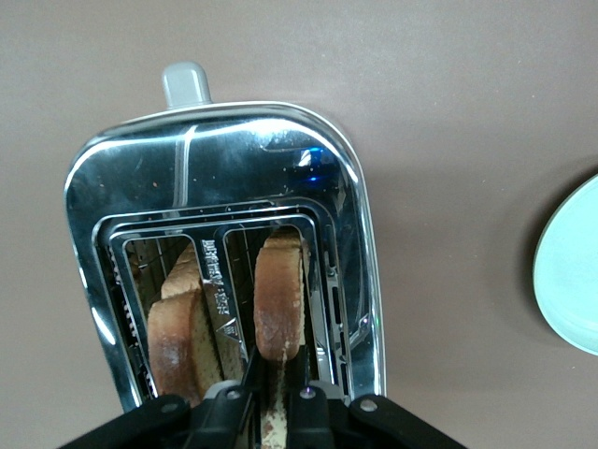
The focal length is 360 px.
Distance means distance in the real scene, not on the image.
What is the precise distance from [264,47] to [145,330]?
0.249 metres

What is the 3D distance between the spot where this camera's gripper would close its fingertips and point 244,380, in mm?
36

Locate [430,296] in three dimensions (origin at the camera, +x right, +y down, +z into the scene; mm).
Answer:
(131, 70, 368)

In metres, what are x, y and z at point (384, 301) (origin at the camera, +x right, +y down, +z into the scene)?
(0.085, 0.075, 0.374)

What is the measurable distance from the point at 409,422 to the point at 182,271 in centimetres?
13.0

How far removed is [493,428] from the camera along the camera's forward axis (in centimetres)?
41.1

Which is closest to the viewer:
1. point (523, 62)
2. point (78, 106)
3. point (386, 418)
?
point (386, 418)

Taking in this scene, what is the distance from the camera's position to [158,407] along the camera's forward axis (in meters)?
0.108

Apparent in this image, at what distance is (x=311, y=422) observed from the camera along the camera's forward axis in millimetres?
98

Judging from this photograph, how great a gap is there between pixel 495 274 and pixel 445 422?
189 millimetres

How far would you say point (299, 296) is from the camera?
0.151 metres

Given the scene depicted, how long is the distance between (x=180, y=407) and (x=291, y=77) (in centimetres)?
28.1

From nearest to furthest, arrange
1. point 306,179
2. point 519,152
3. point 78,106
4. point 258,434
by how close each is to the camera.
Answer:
point 258,434, point 306,179, point 519,152, point 78,106

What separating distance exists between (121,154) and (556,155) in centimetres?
34.4

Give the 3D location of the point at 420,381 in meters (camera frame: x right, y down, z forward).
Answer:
(0.131, 0.169, 0.400)

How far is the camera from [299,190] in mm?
159

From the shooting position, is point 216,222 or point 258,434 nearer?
point 258,434

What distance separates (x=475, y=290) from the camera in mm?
361

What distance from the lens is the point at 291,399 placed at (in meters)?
0.115

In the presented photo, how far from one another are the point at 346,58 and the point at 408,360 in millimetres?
311

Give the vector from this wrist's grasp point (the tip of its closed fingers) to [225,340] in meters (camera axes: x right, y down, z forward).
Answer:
(-0.029, -0.004, 0.023)

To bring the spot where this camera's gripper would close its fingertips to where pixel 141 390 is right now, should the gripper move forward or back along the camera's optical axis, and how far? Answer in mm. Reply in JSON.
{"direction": "forward", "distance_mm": 40}

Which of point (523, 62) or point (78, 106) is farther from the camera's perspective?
point (78, 106)

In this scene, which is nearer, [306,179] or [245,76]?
[306,179]

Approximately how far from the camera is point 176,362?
0.158 m

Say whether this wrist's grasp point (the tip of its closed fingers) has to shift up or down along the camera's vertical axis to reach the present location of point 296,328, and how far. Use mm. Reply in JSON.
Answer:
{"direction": "up", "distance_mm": 22}

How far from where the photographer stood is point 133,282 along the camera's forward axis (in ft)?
0.609
